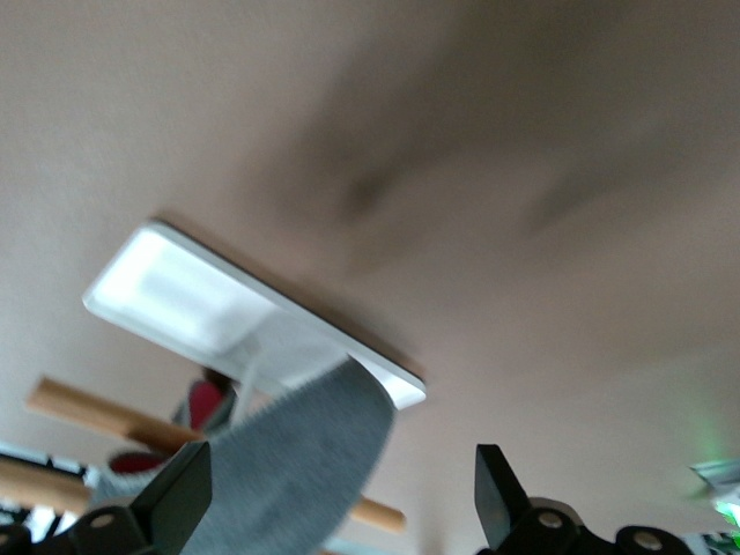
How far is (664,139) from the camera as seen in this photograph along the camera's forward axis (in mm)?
198

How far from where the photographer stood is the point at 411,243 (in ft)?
0.83

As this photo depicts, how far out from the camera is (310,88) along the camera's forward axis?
0.19 m

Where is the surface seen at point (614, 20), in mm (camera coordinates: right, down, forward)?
(89, -97, 165)

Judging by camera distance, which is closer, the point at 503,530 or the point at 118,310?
the point at 503,530

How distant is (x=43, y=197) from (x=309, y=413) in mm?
191

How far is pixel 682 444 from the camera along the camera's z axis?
16.53 inches

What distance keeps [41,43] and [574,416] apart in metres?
0.44

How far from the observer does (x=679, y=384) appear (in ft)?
1.13

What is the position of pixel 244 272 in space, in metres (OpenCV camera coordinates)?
(-0.081, -0.006, 0.281)

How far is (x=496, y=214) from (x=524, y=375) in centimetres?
16.5

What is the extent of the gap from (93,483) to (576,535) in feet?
0.75

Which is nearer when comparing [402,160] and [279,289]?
[402,160]

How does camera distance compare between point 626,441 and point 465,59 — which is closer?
point 465,59

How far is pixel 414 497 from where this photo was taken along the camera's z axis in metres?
0.58

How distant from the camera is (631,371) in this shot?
0.33 m

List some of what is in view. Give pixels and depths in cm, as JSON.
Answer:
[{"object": "cloth", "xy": [308, 446], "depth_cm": 25.2}, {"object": "tray", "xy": [175, 296], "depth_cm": 30.0}]

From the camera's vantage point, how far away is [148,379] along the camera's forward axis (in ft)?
1.29
